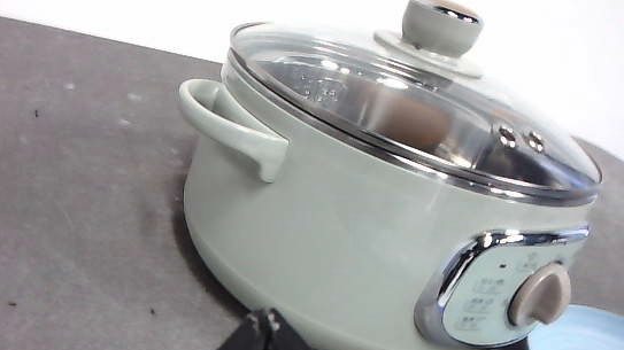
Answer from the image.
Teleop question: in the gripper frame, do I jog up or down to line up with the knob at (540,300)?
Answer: down
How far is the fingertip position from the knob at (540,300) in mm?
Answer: 194
